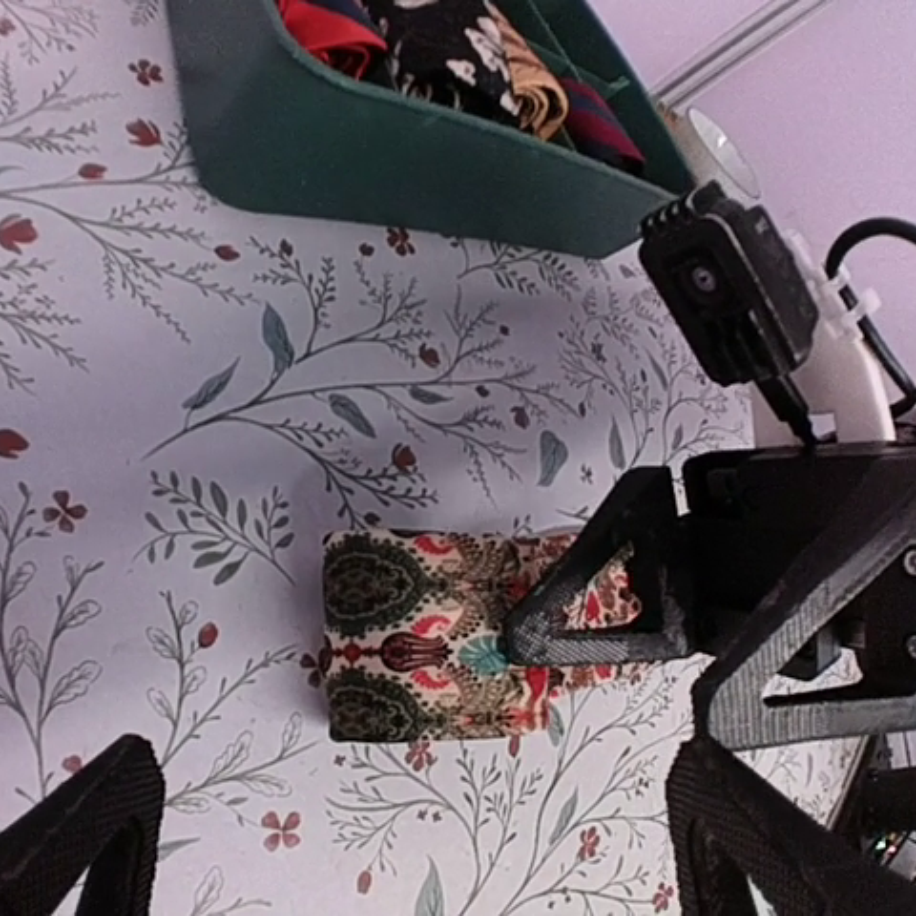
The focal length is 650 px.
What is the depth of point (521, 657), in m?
0.17
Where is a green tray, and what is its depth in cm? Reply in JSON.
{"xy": [294, 138], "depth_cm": 20.3}
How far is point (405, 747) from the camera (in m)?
0.21
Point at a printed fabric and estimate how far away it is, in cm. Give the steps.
Position in the image: (416, 668)
Edge pixels: (471, 537), (471, 737)
Span in pixels = 737 - 537 = 200 px
True span ≈ 5.7 cm
Depth = focal length * true span / span in pixels = 650 * 5.7 / 200 = 18.5 cm
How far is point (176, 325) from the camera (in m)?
0.21
